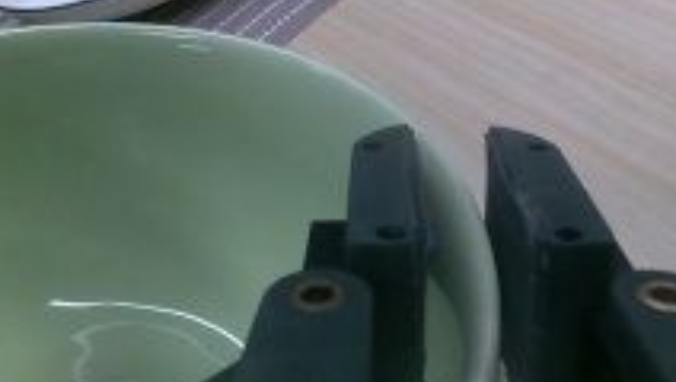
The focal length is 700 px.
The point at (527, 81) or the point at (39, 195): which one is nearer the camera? point at (39, 195)
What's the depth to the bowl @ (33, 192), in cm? 17.5
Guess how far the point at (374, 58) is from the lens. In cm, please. 25.7
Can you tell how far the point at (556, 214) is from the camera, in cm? 7.8
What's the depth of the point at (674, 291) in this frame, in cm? 6.9
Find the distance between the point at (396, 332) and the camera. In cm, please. 7.7
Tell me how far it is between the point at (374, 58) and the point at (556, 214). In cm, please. 18.7
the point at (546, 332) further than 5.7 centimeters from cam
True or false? True.
